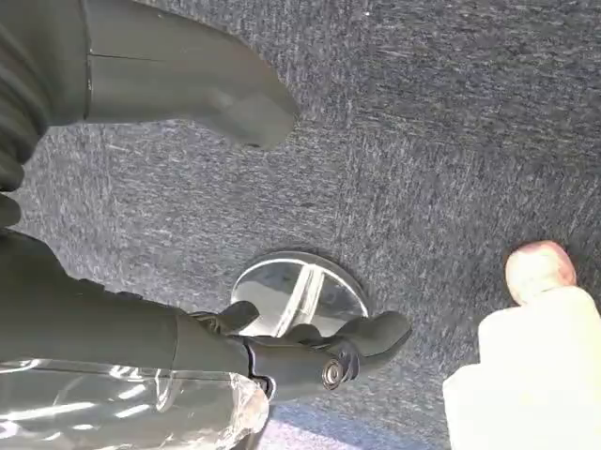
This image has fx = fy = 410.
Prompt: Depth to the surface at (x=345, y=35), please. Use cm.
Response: Roughly 65.7 cm.

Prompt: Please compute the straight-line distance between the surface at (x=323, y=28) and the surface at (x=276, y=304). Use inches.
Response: Roughly 22.2 in.

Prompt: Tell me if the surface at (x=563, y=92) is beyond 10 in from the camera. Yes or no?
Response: Yes.

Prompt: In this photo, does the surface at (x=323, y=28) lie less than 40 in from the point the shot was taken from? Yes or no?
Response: Yes.

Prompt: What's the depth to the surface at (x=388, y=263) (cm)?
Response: Roughly 82.7 cm.

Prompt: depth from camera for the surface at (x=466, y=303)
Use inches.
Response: Roughly 32.2 in.

